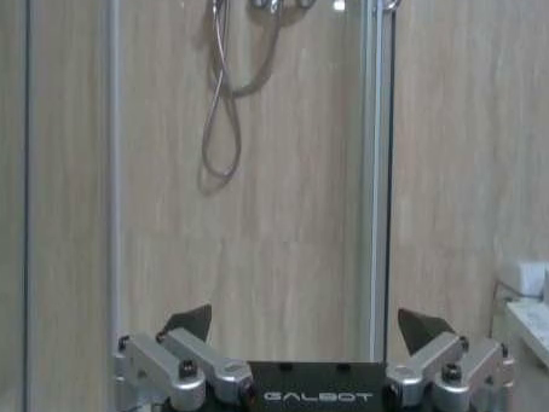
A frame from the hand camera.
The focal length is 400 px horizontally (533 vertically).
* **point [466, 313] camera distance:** 116.0 cm
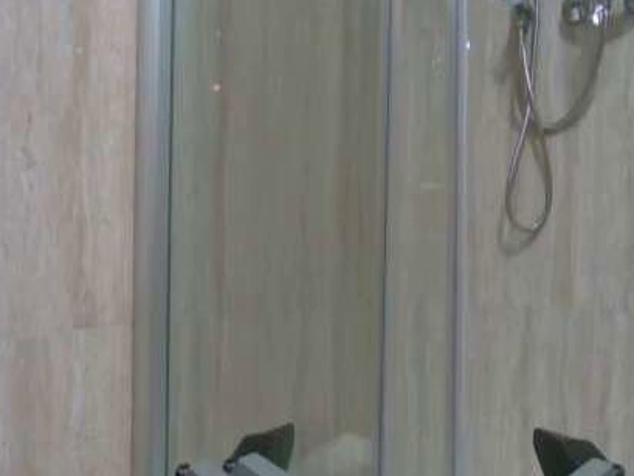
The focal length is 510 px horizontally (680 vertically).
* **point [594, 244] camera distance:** 113.1 cm
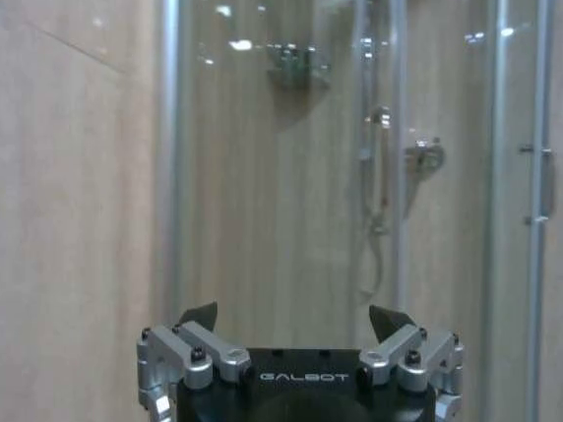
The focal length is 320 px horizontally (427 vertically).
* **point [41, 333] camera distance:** 43.6 cm
